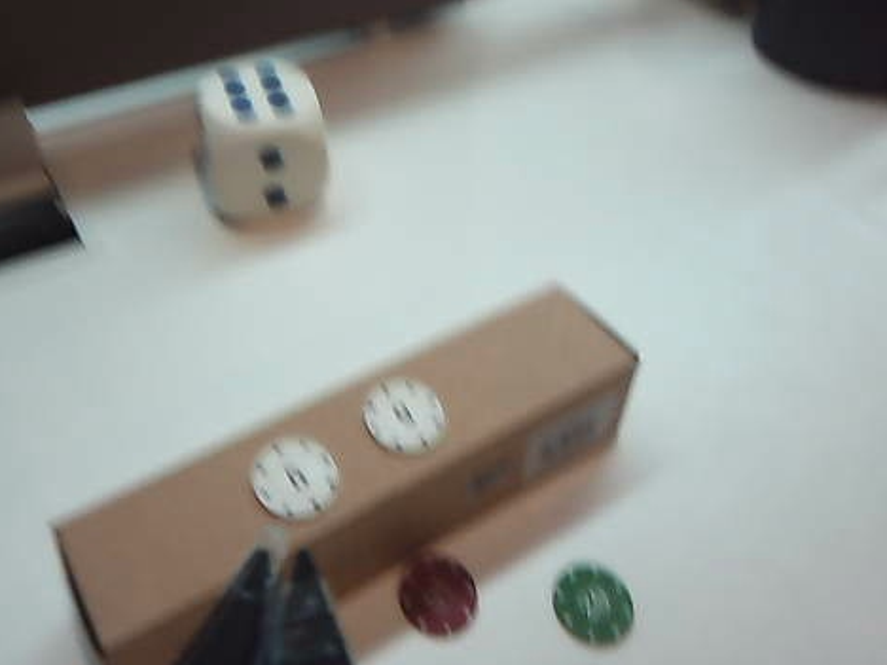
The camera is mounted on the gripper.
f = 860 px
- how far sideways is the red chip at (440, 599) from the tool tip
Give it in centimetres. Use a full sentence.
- The side-to-side move that centers the gripper on the red chip at (440, 599) is 4.6 centimetres right.
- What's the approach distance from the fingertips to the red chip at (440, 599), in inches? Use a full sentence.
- In the gripper's forward direction, the gap from the tips to the red chip at (440, 599) measures 8.6 inches.
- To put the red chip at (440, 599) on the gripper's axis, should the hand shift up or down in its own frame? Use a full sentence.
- In the gripper's own frame, pointing straight at the red chip at (440, 599) requires the gripper to move down.
